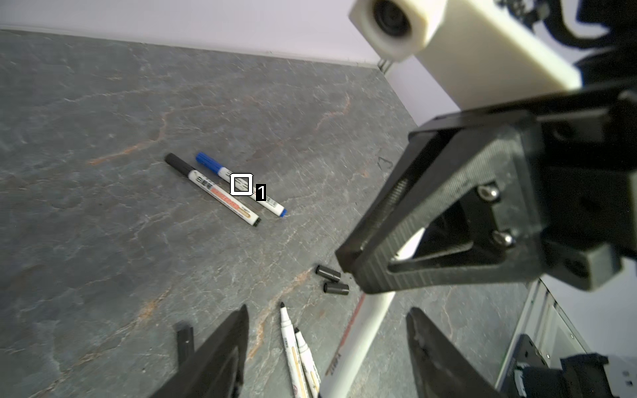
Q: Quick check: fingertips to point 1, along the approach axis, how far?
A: That'd be 22.1 centimeters.
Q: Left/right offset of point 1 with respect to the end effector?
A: It's 10.8 centimeters left.
